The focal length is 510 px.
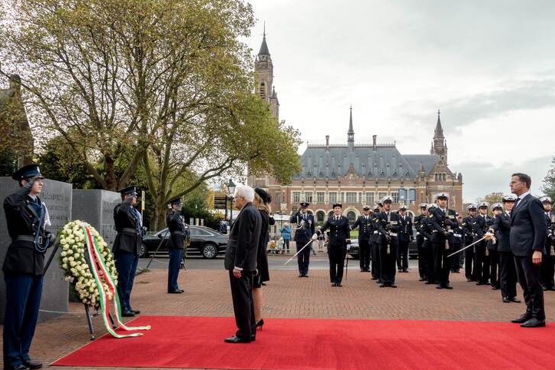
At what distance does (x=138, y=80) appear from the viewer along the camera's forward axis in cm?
2202

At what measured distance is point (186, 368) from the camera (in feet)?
17.6

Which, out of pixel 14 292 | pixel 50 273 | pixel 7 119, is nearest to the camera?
pixel 14 292

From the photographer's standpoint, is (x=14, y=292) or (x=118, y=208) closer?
(x=14, y=292)

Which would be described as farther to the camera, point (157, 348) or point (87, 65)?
point (87, 65)

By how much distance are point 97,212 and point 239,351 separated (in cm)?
609

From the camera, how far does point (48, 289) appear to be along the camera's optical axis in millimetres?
8623

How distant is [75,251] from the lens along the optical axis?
6.97 metres

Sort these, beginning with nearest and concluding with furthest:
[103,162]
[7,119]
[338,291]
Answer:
[338,291] → [7,119] → [103,162]

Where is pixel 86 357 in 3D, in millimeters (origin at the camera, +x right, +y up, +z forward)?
(-2227, -2008, 5857)

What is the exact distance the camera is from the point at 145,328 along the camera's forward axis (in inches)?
288

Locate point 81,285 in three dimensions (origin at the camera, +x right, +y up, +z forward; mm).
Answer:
(-2692, -1388, 6917)

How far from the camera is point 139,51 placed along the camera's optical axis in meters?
20.9

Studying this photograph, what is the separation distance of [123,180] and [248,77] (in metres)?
8.07

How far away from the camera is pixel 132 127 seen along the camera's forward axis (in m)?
21.0

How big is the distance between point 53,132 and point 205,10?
8.76 meters

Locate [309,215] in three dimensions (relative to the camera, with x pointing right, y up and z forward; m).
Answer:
(1.09, -1.03, 17.24)

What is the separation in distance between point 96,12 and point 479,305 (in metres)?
17.2

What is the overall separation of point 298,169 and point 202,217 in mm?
17928

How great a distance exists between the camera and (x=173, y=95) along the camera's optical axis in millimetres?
23584

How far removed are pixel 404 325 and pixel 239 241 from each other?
9.93 feet

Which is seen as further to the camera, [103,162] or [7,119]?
[103,162]

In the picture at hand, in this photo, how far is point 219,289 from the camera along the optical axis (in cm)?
1225
